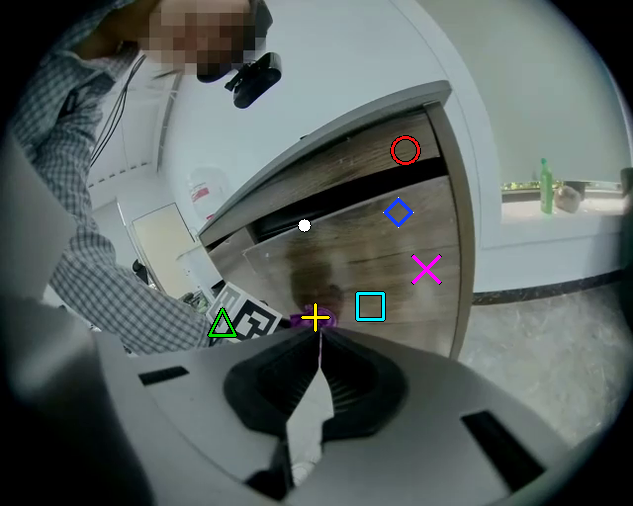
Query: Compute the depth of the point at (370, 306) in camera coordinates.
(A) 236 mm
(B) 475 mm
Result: A
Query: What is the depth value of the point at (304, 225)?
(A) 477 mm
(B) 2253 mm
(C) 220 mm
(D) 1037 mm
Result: C
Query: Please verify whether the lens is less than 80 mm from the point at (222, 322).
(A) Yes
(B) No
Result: B
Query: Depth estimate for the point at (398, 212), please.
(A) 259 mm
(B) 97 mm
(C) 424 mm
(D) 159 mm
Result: D
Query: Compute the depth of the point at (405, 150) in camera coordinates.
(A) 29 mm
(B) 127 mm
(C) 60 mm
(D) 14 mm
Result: B
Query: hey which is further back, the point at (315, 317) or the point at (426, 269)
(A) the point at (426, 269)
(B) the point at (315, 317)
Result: B
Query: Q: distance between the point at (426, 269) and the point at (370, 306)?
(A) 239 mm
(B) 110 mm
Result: B
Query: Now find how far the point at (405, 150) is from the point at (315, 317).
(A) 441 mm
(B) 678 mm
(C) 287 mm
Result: C
